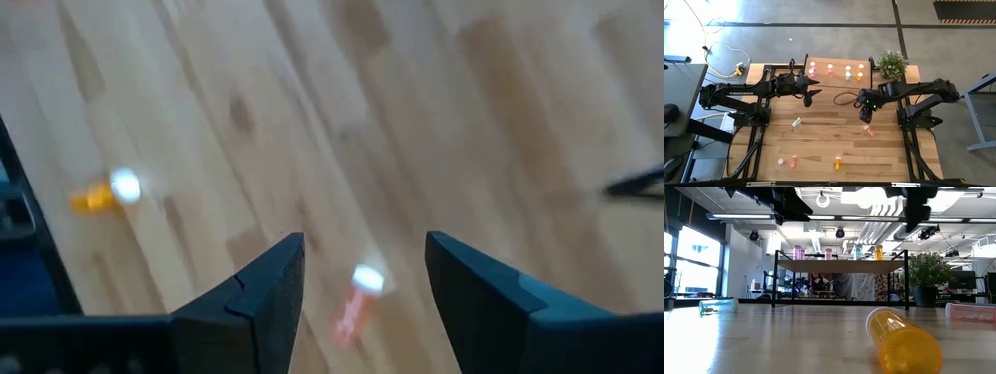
gripper tip distance to the salmon-red bottle at x=355, y=296: 20.4 cm
